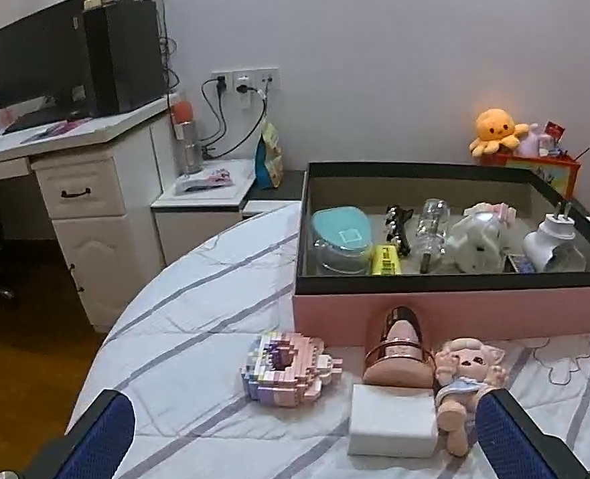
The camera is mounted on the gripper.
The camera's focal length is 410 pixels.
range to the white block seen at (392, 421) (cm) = 20.1
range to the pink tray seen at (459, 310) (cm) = 27.3
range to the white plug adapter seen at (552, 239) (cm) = 32.8
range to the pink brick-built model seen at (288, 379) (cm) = 23.8
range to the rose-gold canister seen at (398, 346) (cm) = 23.7
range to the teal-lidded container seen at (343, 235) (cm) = 35.9
